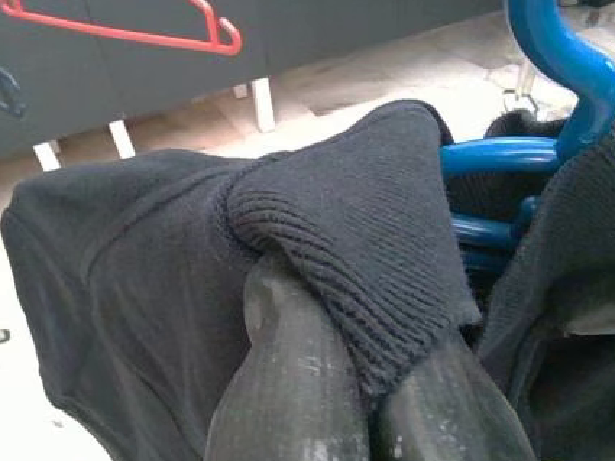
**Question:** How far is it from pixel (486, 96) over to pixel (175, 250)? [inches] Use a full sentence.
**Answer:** The actual distance between pixel (486, 96) and pixel (175, 250) is close to 56.3 inches.

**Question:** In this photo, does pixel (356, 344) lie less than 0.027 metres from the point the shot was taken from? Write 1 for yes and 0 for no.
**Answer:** 0

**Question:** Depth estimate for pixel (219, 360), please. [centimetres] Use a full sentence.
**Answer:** Pixel (219, 360) sits 11.9 centimetres from the camera.

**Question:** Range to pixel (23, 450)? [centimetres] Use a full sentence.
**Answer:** The depth of pixel (23, 450) is 86.7 centimetres.

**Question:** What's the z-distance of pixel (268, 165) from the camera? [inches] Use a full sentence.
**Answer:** The estimated depth of pixel (268, 165) from the camera is 4.1 inches.

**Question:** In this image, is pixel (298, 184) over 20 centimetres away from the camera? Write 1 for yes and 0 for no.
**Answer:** 0

